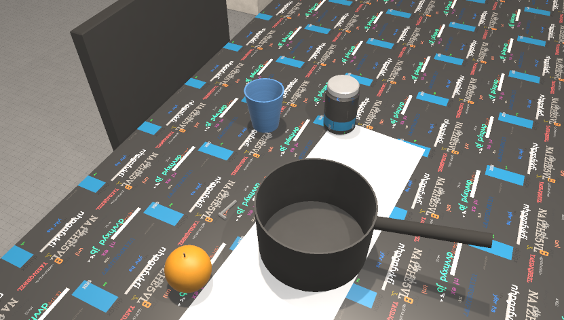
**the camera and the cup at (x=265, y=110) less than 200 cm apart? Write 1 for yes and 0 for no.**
1

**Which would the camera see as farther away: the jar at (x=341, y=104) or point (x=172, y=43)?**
Point (x=172, y=43) sits farther back.

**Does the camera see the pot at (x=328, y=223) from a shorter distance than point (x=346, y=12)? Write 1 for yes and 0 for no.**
1

